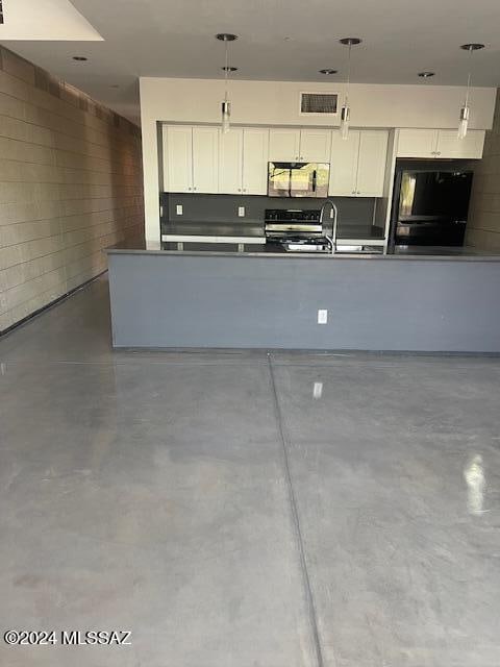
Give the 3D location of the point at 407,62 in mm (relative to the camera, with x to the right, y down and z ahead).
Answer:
(1456, -2504, 4562)

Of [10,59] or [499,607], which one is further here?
[10,59]

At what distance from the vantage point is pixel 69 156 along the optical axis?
253 inches

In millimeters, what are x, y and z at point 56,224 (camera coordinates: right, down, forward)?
(-2359, -1329, 6035)

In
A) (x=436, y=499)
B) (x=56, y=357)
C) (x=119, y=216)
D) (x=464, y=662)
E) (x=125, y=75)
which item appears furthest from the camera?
(x=119, y=216)

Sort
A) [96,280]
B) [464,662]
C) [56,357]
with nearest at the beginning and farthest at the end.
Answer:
1. [464,662]
2. [56,357]
3. [96,280]

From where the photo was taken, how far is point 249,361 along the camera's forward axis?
423 centimetres

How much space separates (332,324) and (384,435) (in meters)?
1.58

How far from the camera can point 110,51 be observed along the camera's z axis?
174 inches

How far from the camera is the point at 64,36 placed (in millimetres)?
4066

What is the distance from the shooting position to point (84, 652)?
158cm

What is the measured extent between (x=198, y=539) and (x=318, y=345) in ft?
8.63

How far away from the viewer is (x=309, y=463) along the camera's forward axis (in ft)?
8.80

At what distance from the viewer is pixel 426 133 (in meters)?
5.74

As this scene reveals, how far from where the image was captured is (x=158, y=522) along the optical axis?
7.18ft

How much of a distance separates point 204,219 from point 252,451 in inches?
179

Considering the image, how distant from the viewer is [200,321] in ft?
14.5

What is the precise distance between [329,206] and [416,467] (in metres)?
4.58

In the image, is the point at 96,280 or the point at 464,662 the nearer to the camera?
the point at 464,662

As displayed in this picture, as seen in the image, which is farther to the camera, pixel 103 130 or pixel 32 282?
pixel 103 130

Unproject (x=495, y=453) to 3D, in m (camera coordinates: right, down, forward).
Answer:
(1.39, 0.68, 2.81)

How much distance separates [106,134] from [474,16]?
6.22 metres

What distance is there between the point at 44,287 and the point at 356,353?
368 cm
